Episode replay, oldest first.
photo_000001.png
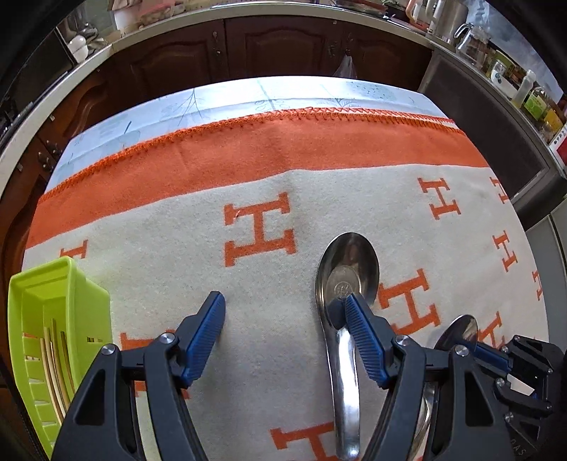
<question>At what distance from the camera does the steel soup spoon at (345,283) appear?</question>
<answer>approximately 12.8 cm</answer>
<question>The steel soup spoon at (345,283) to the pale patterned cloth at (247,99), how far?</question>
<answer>approximately 23.0 cm</answer>
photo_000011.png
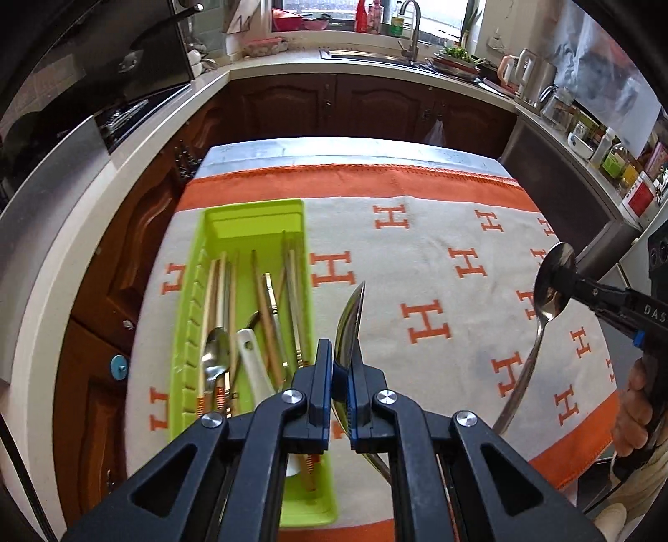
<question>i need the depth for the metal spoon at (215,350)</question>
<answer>approximately 21.0 cm</answer>
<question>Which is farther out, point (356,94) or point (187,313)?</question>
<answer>point (356,94)</answer>
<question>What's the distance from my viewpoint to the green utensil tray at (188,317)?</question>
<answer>approximately 20.4 cm</answer>
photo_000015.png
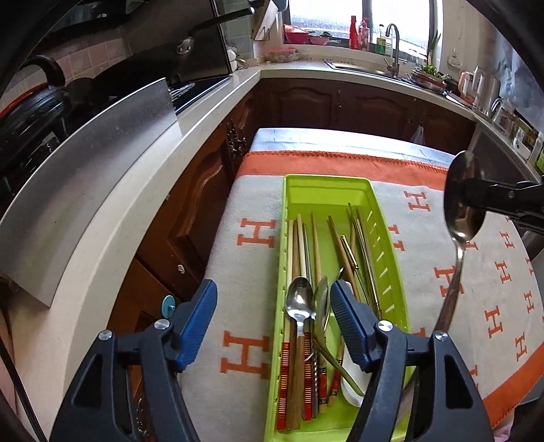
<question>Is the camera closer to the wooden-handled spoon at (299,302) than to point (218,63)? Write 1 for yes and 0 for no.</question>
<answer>1</answer>
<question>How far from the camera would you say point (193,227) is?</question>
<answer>approximately 36.5 cm</answer>
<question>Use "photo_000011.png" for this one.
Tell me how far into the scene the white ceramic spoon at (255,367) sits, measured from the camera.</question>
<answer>approximately 18.9 cm</answer>
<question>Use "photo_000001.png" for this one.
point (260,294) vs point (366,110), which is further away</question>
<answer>point (366,110)</answer>
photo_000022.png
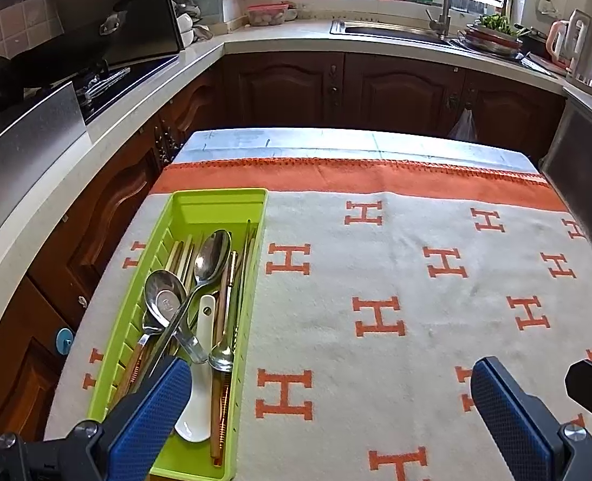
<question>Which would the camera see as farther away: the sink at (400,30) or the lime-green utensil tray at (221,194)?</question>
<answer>the sink</answer>
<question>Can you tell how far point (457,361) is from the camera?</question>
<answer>approximately 26.3 cm</answer>
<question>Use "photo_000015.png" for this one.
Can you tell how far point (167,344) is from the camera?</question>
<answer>approximately 6.5 cm</answer>
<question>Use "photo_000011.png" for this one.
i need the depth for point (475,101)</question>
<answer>approximately 67.4 cm</answer>
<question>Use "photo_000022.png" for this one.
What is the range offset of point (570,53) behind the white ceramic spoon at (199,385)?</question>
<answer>approximately 50.8 cm</answer>
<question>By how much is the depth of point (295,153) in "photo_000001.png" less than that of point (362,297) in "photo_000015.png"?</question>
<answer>2.9 cm</answer>
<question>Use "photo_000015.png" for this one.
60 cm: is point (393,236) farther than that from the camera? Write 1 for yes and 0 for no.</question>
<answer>0</answer>
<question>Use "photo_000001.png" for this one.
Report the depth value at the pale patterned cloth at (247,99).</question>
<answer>approximately 22.0 cm</answer>
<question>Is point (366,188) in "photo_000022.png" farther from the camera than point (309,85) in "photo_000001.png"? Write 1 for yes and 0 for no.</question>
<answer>1</answer>
